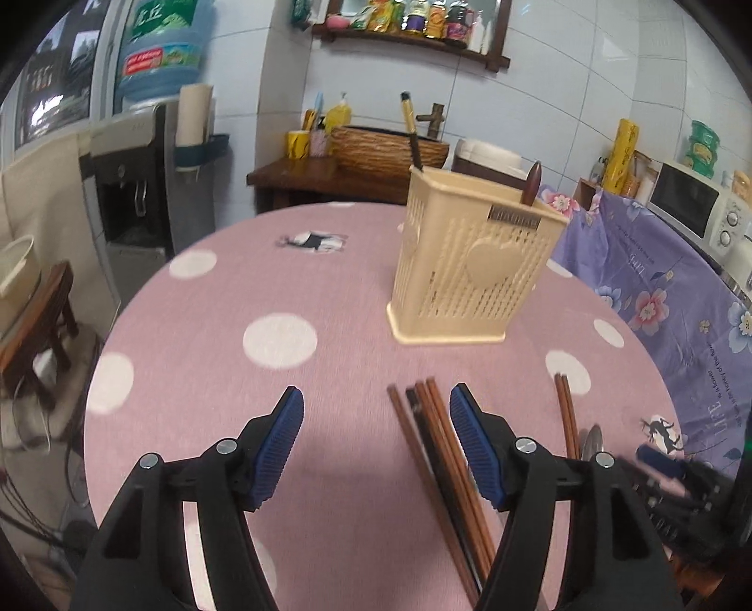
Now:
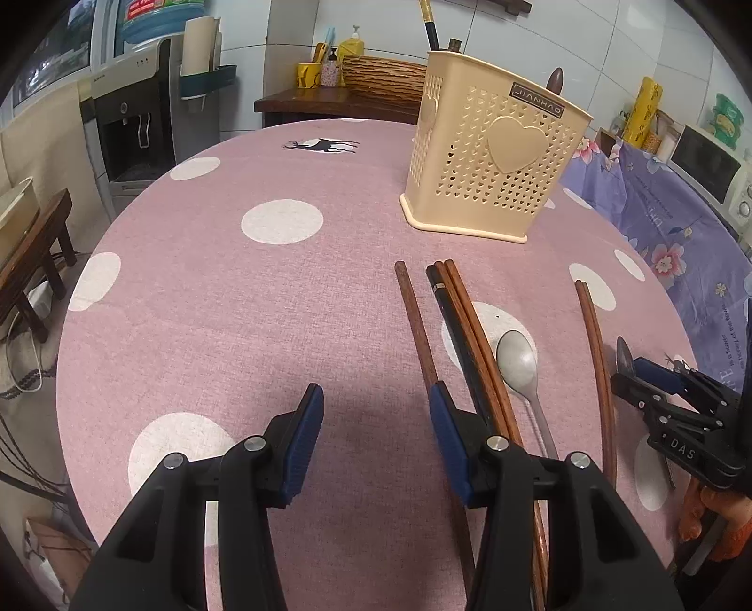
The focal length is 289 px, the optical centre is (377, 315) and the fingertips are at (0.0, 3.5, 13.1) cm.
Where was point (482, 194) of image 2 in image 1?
[461, 308]
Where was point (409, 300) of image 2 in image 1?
[396, 424]
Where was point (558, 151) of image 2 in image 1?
[533, 259]
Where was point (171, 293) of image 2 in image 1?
[187, 412]
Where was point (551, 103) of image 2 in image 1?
[528, 217]
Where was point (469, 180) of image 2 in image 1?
[449, 299]
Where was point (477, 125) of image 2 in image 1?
[456, 251]
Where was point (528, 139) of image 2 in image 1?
[504, 257]
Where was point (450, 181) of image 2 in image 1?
[432, 302]
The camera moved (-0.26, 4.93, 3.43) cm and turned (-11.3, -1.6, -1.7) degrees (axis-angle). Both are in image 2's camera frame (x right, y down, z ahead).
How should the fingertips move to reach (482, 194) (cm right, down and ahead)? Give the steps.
Same point in image 1: (461, 308)
Lens distortion: too large to triangulate
Depth ~ 22.1 cm
Right of the camera ~ 9.0 cm
Down from the camera ~ -10.4 cm
Offset = (right, down, depth) - fingertips = (9.0, -10.4, 22.1) - (0.0, 3.5, 13.1) = (9.0, -13.9, 9.0) cm
Would closing now pinch that exact spot? no
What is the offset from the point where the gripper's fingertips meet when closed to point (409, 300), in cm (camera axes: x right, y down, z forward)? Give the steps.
Same point in image 1: (396, 424)
Lens distortion: too large to triangulate
Depth ~ 18.4 cm
Right of the camera = (x - centre x) * depth / focal length = (409 - 377) * 18.4 / 289 = 2.0 cm
Down from the camera = (y - centre y) * depth / focal length = (300 - 315) * 18.4 / 289 = -1.0 cm
Offset = (right, down, depth) - fingertips = (2.0, -1.0, 18.4) - (0.0, 3.5, 13.1) = (2.0, -4.5, 5.3) cm
Would closing now pinch that exact spot? no
